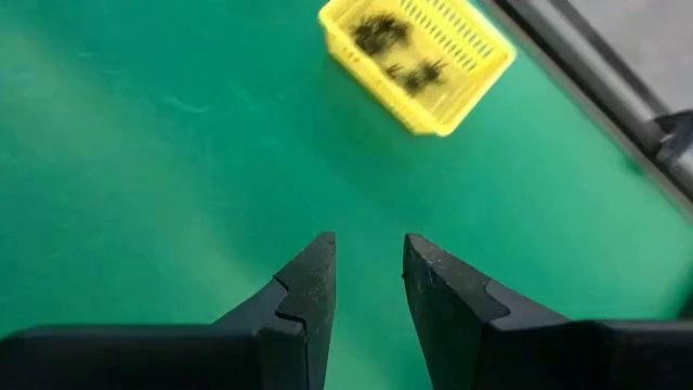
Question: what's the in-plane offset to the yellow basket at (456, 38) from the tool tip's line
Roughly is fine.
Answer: The alignment correction needed for the yellow basket at (456, 38) in the gripper's frame is 100 millimeters to the right and 77 millimeters up.

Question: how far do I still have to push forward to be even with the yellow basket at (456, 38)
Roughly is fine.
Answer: Along where the gripper points, the separation between its tips and the yellow basket at (456, 38) is 289 millimeters.

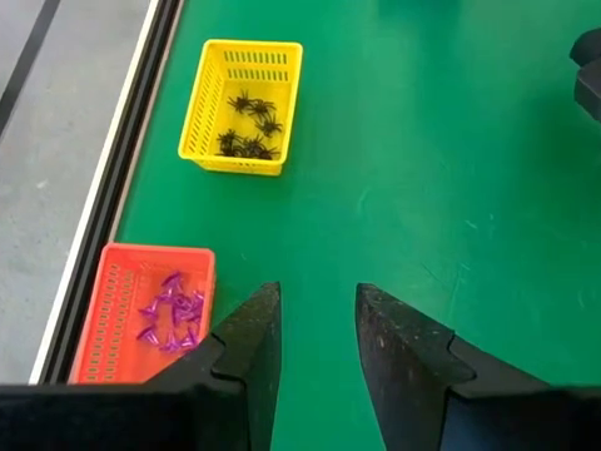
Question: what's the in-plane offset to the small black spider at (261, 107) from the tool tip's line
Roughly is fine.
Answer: The alignment correction needed for the small black spider at (261, 107) in the gripper's frame is 38 millimeters to the left and 28 millimeters up.

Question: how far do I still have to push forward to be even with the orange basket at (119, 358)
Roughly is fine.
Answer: Along where the gripper points, the separation between its tips and the orange basket at (119, 358) is 242 millimeters.

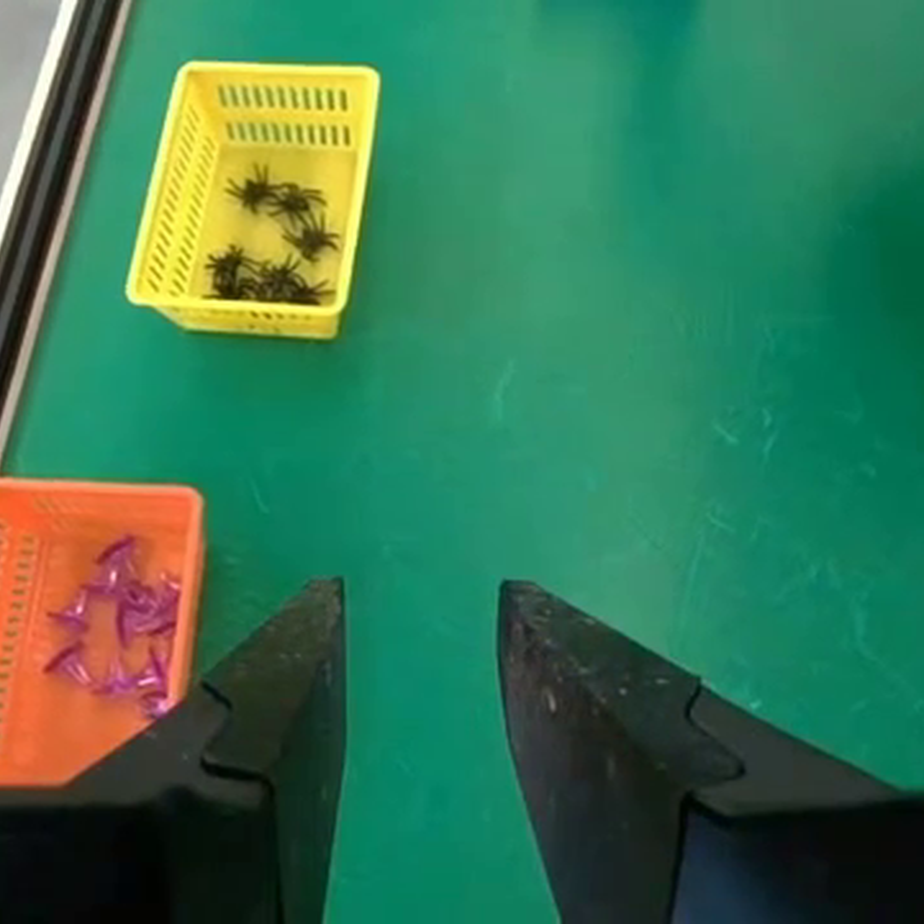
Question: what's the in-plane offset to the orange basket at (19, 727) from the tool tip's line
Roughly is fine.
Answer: The alignment correction needed for the orange basket at (19, 727) in the gripper's frame is 175 millimeters to the left and 205 millimeters down.

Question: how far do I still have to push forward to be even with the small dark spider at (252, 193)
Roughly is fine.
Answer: Along where the gripper points, the separation between its tips and the small dark spider at (252, 193) is 425 millimeters.

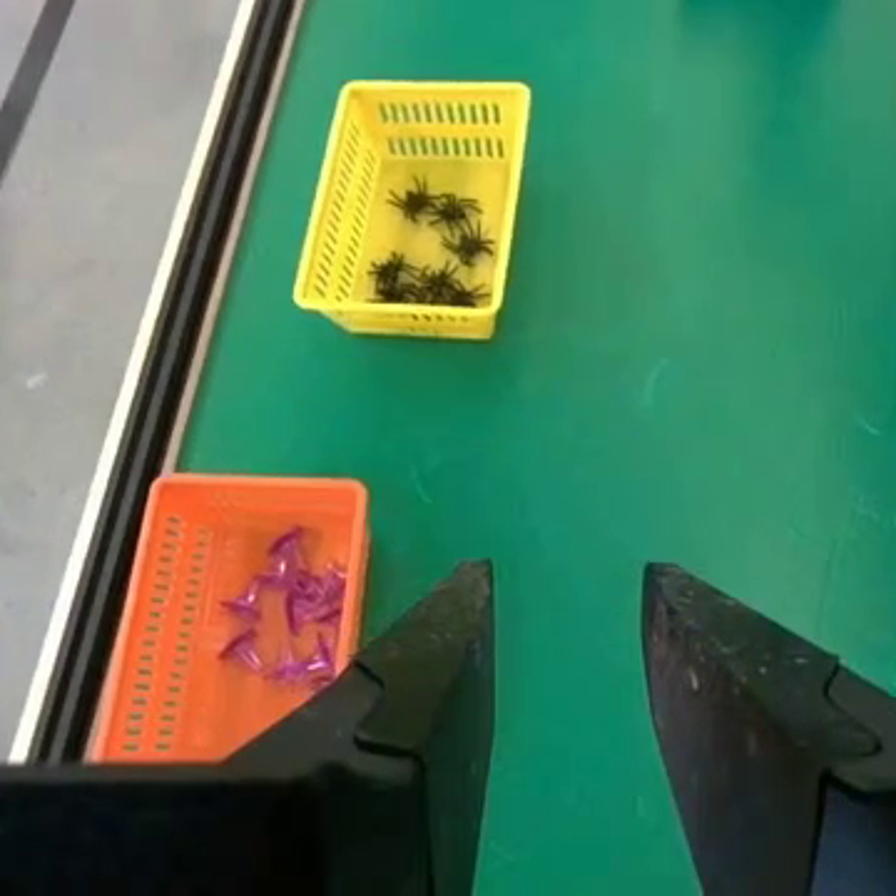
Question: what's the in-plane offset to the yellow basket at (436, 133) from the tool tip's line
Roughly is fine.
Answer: The alignment correction needed for the yellow basket at (436, 133) in the gripper's frame is 49 millimeters to the left and 74 millimeters up.

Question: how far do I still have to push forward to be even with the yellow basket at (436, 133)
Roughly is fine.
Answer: Along where the gripper points, the separation between its tips and the yellow basket at (436, 133) is 440 millimeters.

